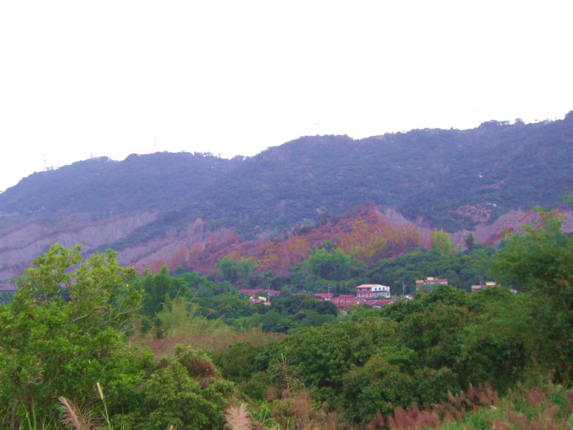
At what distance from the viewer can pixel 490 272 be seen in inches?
408

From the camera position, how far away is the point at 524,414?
22.7 feet

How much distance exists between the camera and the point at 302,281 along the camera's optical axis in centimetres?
5064

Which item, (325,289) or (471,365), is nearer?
(471,365)

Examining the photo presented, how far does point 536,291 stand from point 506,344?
128 cm

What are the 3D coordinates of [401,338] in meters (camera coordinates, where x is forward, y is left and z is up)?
(11.84, -2.56, -2.75)

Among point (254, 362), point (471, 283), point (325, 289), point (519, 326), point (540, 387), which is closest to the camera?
point (540, 387)

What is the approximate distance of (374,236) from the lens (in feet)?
202

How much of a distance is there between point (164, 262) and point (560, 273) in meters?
66.2

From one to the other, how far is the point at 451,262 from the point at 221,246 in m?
37.3

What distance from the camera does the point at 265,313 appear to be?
3197cm

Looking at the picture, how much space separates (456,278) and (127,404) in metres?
35.9

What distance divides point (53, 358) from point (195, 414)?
1934 mm

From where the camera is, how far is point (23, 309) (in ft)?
22.7

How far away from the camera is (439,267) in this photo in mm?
42984

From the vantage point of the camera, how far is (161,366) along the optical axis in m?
7.96

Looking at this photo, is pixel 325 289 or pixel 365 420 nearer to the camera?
pixel 365 420

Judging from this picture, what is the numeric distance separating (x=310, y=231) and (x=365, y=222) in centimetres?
718

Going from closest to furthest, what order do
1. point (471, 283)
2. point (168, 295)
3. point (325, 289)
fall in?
point (168, 295) → point (471, 283) → point (325, 289)

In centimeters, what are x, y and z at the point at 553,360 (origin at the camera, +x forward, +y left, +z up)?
(935, -464, -252)

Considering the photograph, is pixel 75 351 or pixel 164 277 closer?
pixel 75 351

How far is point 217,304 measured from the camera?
34806 millimetres

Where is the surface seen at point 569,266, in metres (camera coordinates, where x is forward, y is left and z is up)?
(9.30, -4.88, -0.90)
